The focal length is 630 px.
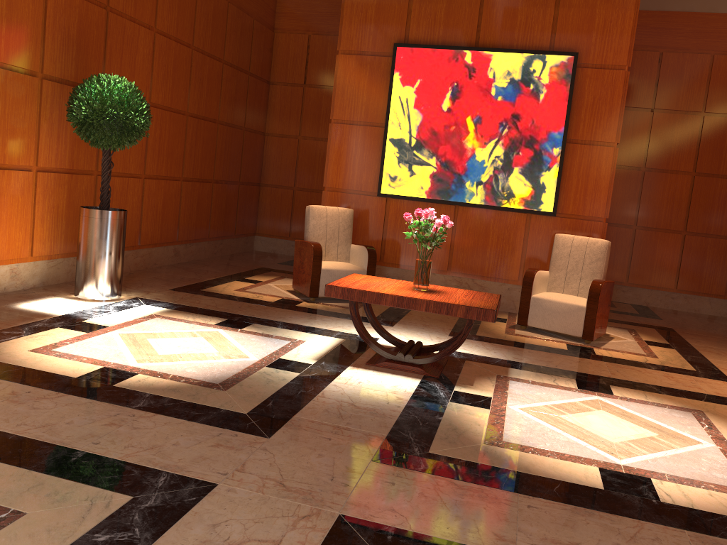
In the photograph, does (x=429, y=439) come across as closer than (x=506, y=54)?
Yes

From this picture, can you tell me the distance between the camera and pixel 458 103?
22.9 ft

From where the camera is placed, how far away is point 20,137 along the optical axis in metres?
5.27

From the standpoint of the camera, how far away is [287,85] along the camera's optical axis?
32.3 feet

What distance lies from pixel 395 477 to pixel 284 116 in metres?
7.90

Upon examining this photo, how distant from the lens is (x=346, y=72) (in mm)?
7335

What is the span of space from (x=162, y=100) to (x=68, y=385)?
4.56 meters

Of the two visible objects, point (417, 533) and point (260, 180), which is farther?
point (260, 180)

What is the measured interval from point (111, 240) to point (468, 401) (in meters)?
3.41

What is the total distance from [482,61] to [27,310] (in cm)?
506

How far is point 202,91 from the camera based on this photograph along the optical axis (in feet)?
26.2

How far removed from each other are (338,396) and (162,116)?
4.77 m

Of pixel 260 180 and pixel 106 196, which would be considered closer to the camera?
pixel 106 196

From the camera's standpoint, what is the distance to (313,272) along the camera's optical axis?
6.39 metres

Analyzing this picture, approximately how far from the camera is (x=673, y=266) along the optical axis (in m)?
8.60

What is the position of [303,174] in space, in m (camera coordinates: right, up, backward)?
(-0.94, 1.14, -9.86)

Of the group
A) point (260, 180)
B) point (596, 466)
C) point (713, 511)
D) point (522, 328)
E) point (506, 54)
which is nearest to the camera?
point (713, 511)

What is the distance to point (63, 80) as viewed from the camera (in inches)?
224

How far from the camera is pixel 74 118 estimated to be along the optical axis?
5264 millimetres

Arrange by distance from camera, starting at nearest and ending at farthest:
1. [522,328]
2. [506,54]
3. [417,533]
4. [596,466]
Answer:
[417,533] → [596,466] → [522,328] → [506,54]

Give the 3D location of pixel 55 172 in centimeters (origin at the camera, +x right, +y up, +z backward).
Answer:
(-281, 68, -573)

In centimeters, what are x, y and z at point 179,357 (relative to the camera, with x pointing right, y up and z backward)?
(-119, -72, -409)

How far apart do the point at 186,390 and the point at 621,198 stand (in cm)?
707
